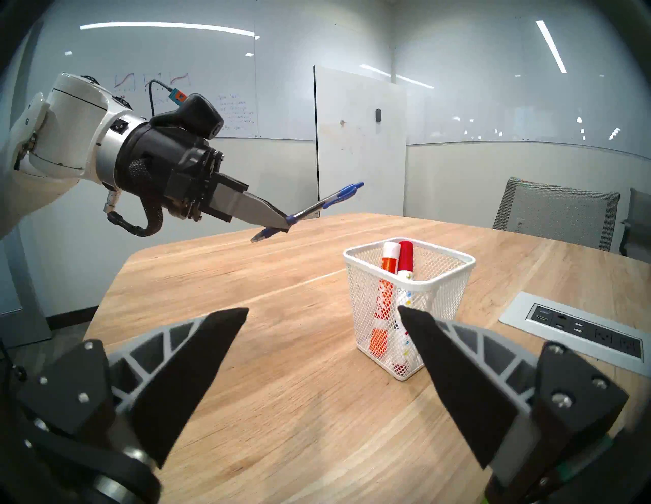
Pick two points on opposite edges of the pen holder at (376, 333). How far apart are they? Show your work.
Actual size ≈ 13.7 cm
Edges: (370, 358), (416, 239)
Size in the image = √((416 − 370)² + (358 − 239)²) = 128 px
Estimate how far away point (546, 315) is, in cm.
29.5
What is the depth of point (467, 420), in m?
0.064
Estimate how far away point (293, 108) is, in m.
2.107
